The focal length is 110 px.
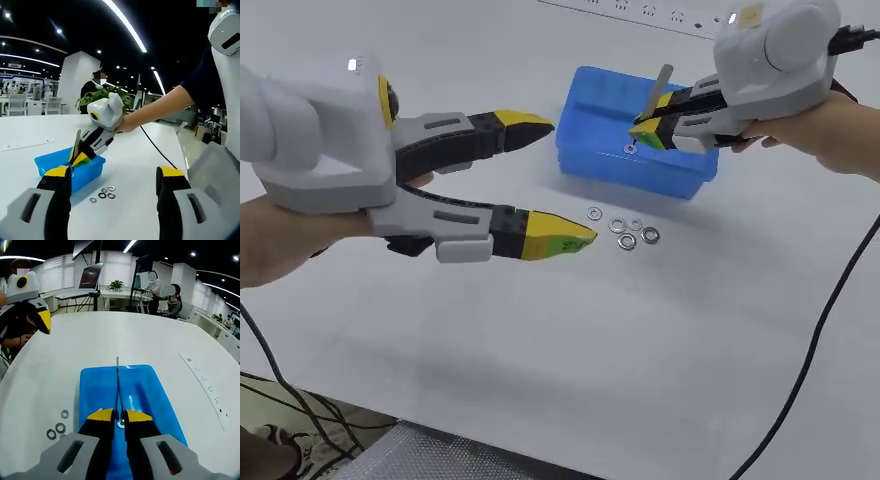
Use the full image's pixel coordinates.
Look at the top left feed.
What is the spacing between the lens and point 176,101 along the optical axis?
265 millimetres

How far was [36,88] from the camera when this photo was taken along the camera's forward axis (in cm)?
236.8

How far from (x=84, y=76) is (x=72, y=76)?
1.393 ft

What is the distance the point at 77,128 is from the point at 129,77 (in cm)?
509.4

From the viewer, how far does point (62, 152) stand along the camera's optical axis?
0.892ft

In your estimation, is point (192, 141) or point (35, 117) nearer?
point (35, 117)

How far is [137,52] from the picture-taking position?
10.158 ft

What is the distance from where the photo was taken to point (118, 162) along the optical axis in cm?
37.4

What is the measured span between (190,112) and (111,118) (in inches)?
247.15

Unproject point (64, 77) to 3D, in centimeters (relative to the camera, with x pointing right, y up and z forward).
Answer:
(-196.6, 153.9, 317.0)

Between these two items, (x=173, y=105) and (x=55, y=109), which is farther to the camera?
(x=55, y=109)

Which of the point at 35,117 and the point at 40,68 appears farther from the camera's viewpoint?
the point at 40,68

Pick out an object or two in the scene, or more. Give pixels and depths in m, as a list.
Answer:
- washers [103, 191]: 0.217 m

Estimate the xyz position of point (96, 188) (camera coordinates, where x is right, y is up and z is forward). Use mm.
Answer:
(-57, -173, 222)

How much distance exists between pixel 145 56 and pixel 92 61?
194.9 centimetres

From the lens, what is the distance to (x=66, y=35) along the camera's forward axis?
2.066m

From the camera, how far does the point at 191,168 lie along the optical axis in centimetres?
33.7

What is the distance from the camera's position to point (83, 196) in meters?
0.183
